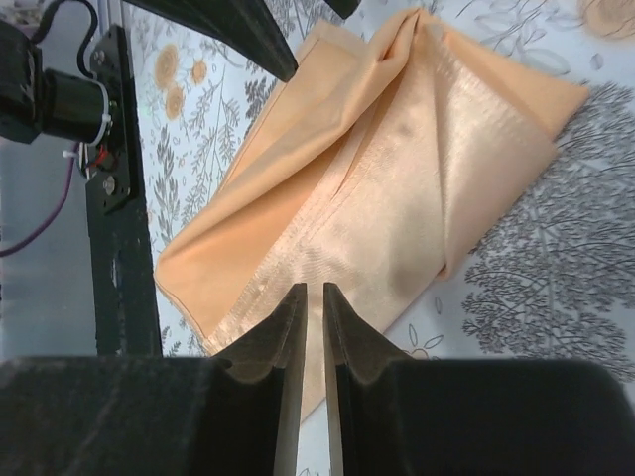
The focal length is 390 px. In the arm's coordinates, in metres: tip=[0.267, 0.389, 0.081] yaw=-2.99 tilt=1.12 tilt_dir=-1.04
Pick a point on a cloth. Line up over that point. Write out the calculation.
Cloth: at (378, 163)
Where the gripper would land: (384, 291)
Gap right in the picture ≈ 0.002 m
Gap up in the picture ≈ 0.063 m
Picture right, in the arm's axes = (cos(yaw), sin(yaw)) = (cos(-2.99), sin(-2.99)) = (-0.989, -0.151)
Picture up, in the arm's axes = (-sin(yaw), cos(yaw)) = (0.151, -0.989)
Move = gap right * picture right + gap up * picture up = 0.002 * (-0.989, -0.151) + 0.063 * (0.151, -0.989) = (0.008, -0.063) m
Goal = tip + move = (0.267, 0.389) + (0.008, -0.063) = (0.275, 0.326) m
Distance to move = sqrt(0.008^2 + (-0.063)^2) = 0.064 m
Lined up to begin with (within 0.02 m)? 0.064 >= 0.02, so no
